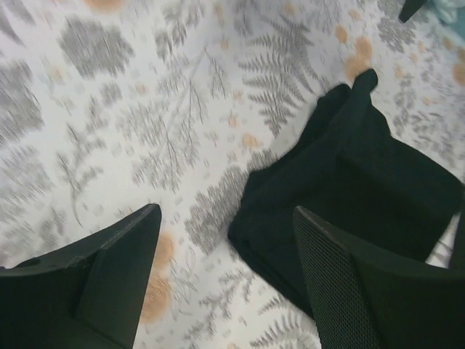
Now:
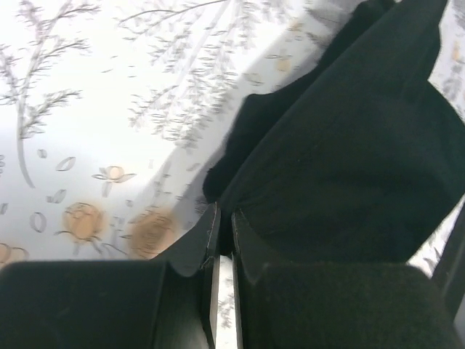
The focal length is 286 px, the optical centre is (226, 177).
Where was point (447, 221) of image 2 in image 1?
hidden
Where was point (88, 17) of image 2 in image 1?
[102, 129]
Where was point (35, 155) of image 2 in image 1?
[82, 208]
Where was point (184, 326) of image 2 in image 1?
on the gripper
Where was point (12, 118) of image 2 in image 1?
[69, 190]
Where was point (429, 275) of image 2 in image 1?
on the gripper
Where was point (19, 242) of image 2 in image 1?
hidden
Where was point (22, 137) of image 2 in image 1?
[74, 200]
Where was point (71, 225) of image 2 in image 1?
hidden
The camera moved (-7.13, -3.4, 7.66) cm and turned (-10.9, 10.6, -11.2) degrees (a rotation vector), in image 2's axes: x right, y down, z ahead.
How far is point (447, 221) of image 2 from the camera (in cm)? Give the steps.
Match in image 1: hidden, so can't triangulate
Depth by eye ≈ 37.5 cm
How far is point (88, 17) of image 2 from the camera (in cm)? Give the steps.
Match in image 1: (102, 129)
Lens distortion: small
With the camera's turn undone = (102, 129) rotated by (10.9, -10.6, 11.2) degrees = (42, 28)
Shift in x = 42 − 88 = -46 px
Pixels from centre = 42 − 226 = -184 px
Depth = (focal length × move right − pixels from centre × move ahead) / shift = (286 × (-7.13) − (-184) × 7.66) / (-46) = (-2039.18 − (-1409.44)) / (-46) = -629.74 / (-46) = 13.7 cm
